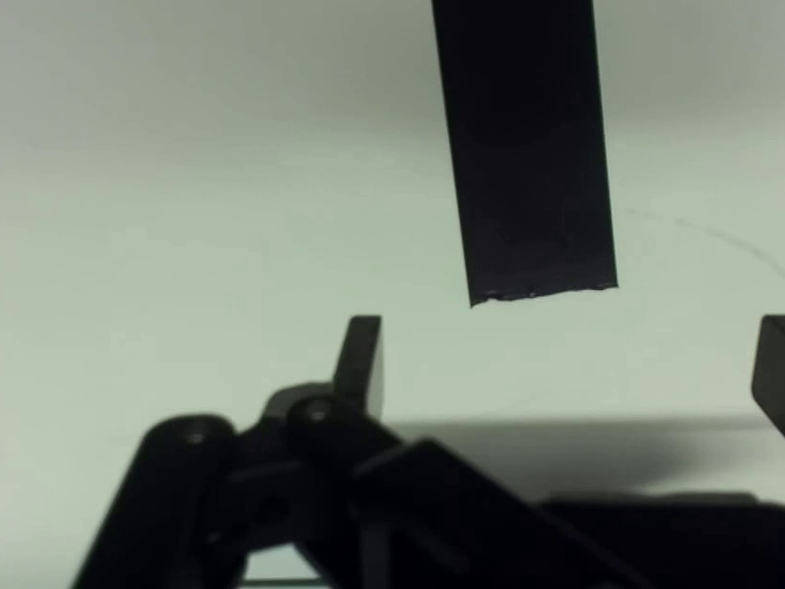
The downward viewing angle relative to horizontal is 74°.
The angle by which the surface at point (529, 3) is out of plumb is 89°.
